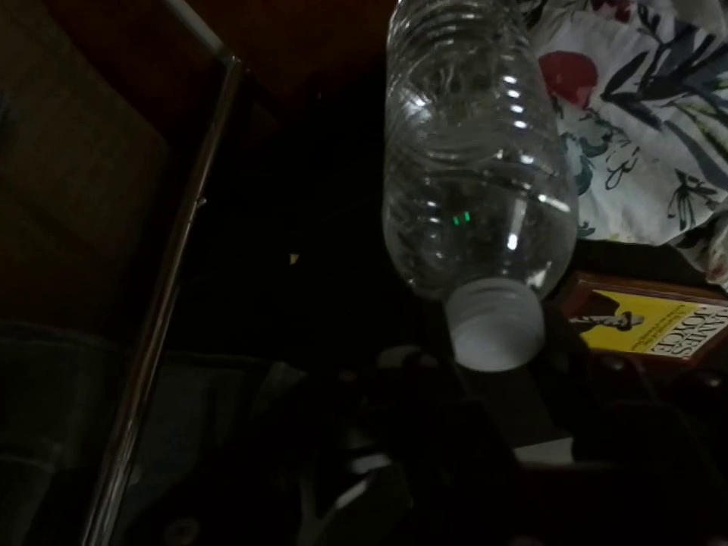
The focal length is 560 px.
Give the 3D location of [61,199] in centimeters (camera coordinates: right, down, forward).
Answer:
(-37.1, -9.1, 70.1)

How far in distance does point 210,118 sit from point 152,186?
218 millimetres

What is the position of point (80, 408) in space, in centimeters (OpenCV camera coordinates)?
(-25.2, 12.1, 50.7)

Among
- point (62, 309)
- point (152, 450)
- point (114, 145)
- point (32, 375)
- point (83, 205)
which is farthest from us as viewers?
point (114, 145)

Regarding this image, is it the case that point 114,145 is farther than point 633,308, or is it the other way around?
point 114,145

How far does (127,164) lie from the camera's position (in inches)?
32.71

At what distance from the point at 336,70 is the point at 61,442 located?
1.907 feet

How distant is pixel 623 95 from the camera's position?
1.038 ft

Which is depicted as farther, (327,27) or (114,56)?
(114,56)

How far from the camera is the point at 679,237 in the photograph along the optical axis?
0.400 metres

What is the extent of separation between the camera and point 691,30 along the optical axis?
0.989 feet

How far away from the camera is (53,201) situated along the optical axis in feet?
2.263

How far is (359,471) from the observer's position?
0.396 feet

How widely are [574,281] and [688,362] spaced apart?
19.4 cm

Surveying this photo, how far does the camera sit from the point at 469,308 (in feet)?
0.495

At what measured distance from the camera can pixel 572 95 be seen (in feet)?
1.077

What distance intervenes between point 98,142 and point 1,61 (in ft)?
0.465

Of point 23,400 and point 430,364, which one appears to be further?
point 23,400

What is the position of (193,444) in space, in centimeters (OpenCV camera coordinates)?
(-17.5, 17.7, 58.1)

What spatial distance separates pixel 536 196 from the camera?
0.575 feet

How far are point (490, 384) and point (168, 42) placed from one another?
663mm

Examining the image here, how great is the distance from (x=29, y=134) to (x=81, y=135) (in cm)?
8.3

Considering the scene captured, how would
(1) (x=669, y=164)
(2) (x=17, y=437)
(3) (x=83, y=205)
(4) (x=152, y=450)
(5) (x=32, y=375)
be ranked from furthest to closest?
(3) (x=83, y=205) → (4) (x=152, y=450) → (5) (x=32, y=375) → (2) (x=17, y=437) → (1) (x=669, y=164)
